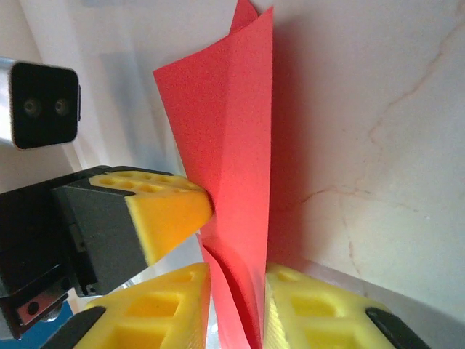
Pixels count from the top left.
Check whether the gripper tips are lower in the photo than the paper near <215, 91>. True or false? true
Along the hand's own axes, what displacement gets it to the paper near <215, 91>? left by 0.8 cm, up by 5.1 cm, forward by 4.4 cm
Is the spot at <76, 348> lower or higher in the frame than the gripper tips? lower
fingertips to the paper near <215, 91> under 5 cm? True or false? false
